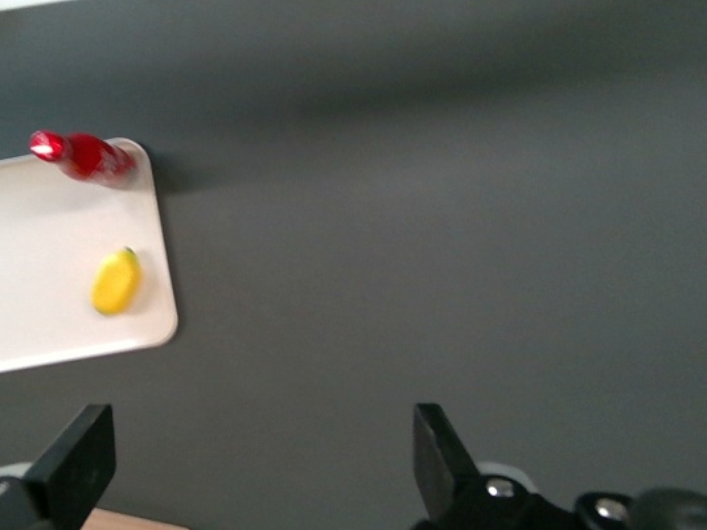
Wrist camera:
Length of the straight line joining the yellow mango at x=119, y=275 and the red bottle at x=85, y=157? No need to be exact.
~17 cm.

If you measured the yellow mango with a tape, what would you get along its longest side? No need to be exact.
~8 cm.

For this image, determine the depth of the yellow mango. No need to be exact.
~62 cm.

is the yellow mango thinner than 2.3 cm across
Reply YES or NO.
NO.

